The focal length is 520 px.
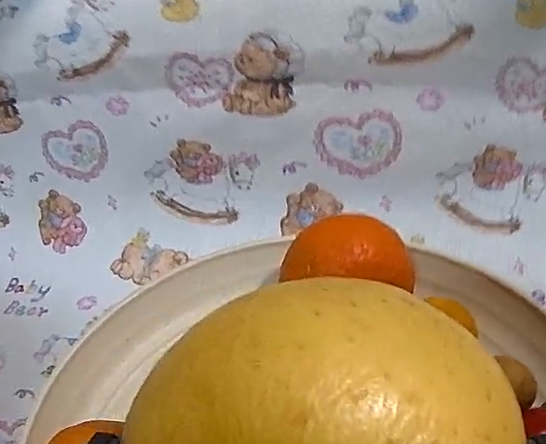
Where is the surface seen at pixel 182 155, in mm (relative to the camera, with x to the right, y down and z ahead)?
(-41, -30, 232)

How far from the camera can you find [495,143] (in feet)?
0.675

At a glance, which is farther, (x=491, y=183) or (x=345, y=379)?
(x=491, y=183)

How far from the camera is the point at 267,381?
7.9 centimetres

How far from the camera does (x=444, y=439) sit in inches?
2.68

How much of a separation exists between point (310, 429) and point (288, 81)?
0.158 meters

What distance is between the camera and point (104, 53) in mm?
204

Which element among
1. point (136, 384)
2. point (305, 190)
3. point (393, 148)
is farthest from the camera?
point (305, 190)

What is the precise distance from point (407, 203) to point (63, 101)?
165mm

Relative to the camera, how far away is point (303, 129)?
217 mm

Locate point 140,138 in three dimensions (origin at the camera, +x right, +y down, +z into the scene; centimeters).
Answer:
(-6.0, -3.8, 23.0)

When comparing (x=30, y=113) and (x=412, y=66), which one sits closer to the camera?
(x=412, y=66)

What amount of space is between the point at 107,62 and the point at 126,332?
0.367ft

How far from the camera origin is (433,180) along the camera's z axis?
222mm

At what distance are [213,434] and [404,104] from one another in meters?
0.161

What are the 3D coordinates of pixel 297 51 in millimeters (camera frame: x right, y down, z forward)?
(8, -66, 194)

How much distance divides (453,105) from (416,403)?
0.518ft

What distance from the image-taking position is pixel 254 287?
0.215 metres

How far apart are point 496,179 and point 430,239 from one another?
0.041 metres

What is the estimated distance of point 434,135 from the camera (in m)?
0.208

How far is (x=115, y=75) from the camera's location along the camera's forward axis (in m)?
0.212

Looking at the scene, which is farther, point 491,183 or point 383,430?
point 491,183

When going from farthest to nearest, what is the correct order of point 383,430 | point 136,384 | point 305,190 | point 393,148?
point 305,190 → point 393,148 → point 136,384 → point 383,430
